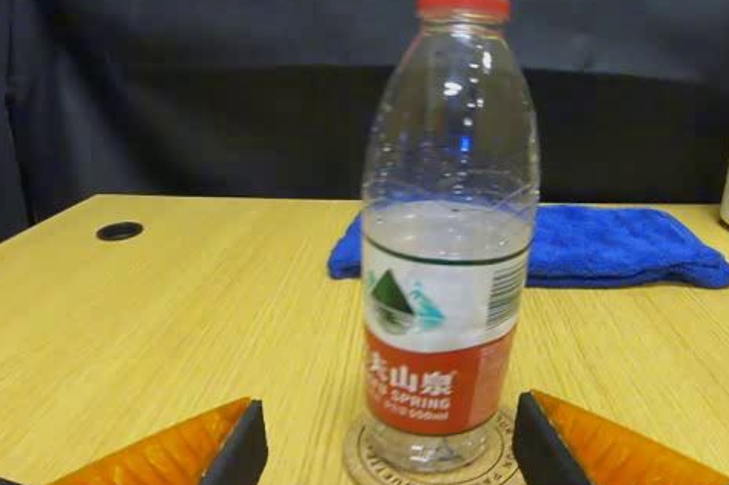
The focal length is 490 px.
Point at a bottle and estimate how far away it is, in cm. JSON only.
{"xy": [450, 150], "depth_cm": 13.1}
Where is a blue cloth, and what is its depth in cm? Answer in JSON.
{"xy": [628, 247], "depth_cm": 36.1}
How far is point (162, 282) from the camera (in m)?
0.34
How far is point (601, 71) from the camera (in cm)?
45.7
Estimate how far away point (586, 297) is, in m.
0.33
